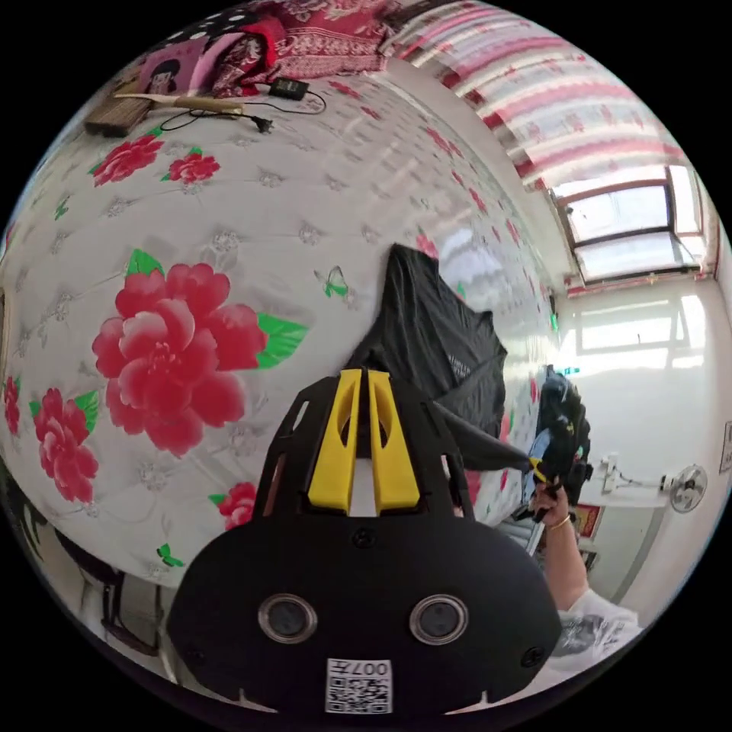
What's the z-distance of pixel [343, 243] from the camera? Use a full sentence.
The depth of pixel [343, 243] is 298 millimeters.

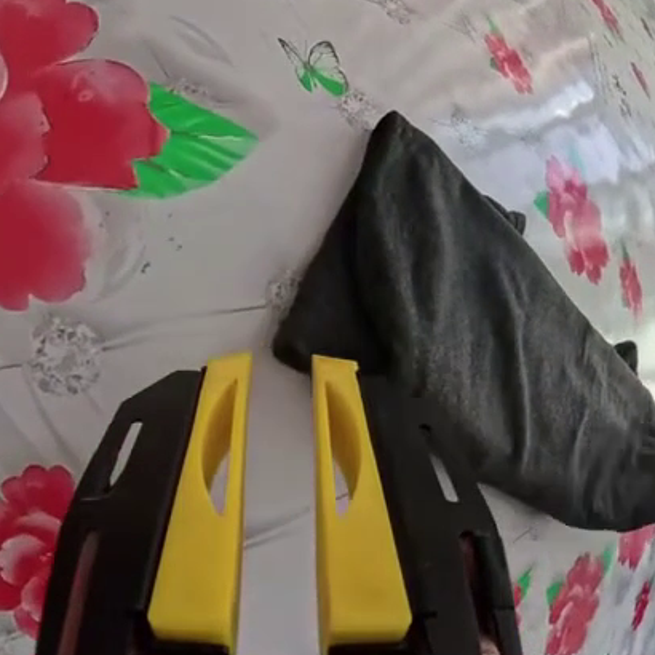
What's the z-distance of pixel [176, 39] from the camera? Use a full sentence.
The depth of pixel [176, 39] is 213 millimeters.

